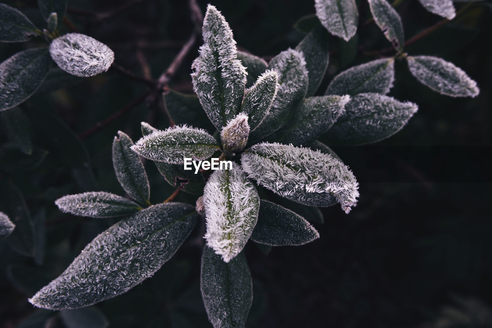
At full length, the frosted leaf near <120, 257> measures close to seven centimetres.
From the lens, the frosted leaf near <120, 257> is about fifteen centimetres away.
